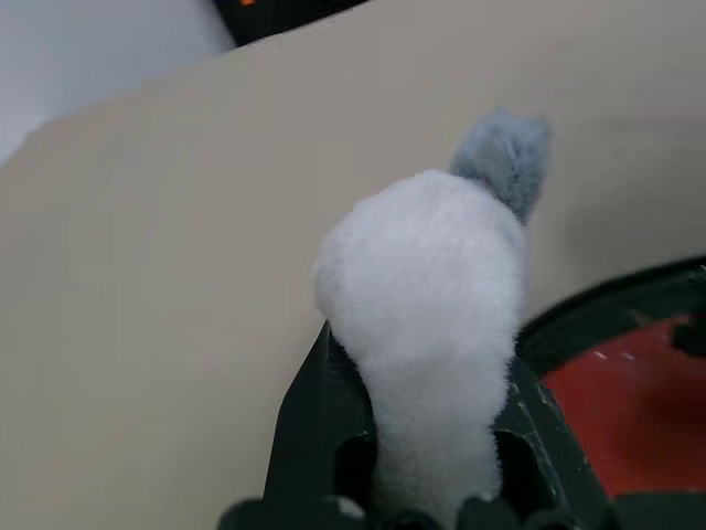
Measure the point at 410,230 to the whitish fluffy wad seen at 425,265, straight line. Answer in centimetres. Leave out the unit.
0.7

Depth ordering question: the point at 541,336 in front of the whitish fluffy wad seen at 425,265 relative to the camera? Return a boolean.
false

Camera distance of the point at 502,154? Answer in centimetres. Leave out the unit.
7.7

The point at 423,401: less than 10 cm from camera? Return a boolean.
true

